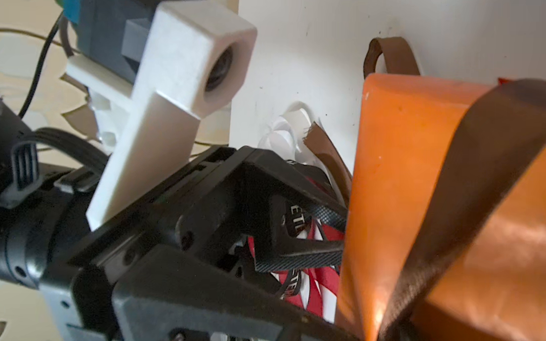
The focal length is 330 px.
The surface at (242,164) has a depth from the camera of 182 mm.
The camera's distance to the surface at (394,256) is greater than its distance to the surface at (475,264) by 24 mm.
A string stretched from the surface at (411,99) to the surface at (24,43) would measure 698 mm.
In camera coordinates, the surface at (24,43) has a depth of 616 mm.
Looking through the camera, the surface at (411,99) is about 88 mm away.
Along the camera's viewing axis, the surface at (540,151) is 56 mm out.
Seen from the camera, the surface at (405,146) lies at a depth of 89 mm.
